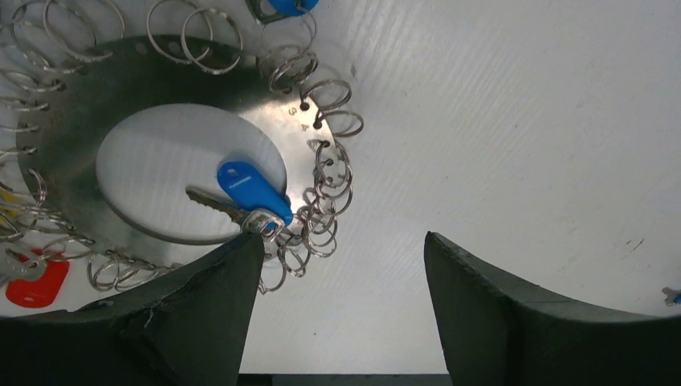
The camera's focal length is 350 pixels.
1. When shrinking the frame from the left edge only, which survives the crop longest, the red-tagged key at (29, 293) or the blue tag at (242, 181)?
the blue tag
2. Which appears later when sweeping across the photo from right to left, the red-tagged key at (29, 293) or the blue tag at (242, 181)?
the red-tagged key
3. If the photo were a map with north at the top, would the red-tagged key at (29, 293) be north of the blue tag at (242, 181)?
no
